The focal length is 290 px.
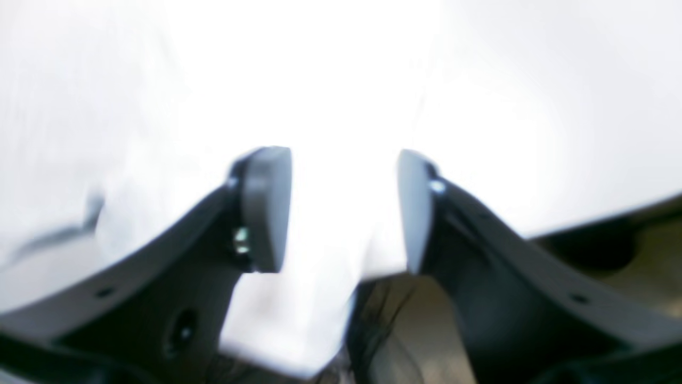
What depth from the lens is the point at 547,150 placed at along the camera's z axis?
0.160m

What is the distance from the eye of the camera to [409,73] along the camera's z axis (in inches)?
7.31

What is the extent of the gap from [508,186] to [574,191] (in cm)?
3.2

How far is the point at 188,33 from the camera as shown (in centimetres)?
23.0

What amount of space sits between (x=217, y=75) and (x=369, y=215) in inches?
6.12

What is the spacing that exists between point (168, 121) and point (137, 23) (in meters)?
0.097

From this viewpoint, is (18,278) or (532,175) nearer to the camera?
(532,175)

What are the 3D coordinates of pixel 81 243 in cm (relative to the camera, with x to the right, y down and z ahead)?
(-19.3, 3.8, 21.5)

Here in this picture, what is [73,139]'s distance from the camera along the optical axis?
235 mm

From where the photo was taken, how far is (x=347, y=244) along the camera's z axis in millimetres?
172

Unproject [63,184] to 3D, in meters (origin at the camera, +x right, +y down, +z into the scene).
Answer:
(-0.221, -0.006, 0.229)

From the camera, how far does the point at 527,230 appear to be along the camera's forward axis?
0.154m

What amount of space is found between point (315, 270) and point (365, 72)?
0.130 m

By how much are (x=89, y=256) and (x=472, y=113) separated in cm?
28.0

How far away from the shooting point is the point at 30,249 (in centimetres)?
22.4

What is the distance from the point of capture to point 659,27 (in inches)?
6.29

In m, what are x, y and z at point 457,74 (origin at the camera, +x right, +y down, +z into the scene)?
(0.071, -0.072, 0.178)

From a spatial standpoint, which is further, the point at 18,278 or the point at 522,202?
the point at 18,278

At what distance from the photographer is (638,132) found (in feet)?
0.498
